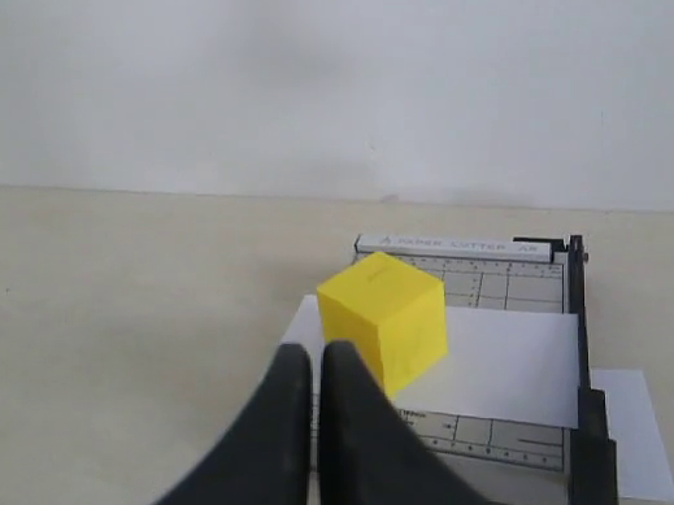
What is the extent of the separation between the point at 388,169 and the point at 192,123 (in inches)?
9.62

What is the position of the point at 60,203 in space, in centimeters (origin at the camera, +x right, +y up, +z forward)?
(-38.0, 6.8, 87.0)

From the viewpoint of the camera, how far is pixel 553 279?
0.51 meters

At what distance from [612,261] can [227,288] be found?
1.174 feet

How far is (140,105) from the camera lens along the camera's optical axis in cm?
76.8

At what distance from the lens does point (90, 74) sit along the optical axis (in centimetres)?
76.6

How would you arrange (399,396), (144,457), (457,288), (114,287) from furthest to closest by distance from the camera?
(114,287) > (457,288) > (144,457) > (399,396)

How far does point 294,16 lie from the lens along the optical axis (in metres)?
0.64

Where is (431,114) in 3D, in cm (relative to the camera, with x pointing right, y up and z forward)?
(9.8, 14.3, 65.9)

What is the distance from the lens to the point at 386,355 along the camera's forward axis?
0.41 metres

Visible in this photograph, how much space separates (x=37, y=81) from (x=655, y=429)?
0.77 metres

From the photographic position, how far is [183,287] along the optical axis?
643 mm

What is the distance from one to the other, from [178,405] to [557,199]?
427 mm

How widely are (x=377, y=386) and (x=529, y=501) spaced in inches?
12.77

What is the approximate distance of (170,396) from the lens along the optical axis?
20.20 inches

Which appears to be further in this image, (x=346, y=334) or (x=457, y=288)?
(x=457, y=288)

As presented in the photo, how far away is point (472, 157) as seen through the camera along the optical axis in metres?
0.67

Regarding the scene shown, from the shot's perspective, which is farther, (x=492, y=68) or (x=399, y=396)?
(x=492, y=68)

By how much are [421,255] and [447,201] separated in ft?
0.56

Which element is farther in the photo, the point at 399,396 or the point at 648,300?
the point at 648,300

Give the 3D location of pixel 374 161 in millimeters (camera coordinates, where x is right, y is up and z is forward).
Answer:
(42, 102, 713)

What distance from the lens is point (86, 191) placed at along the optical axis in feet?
2.93

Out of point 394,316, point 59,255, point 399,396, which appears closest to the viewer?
point 394,316
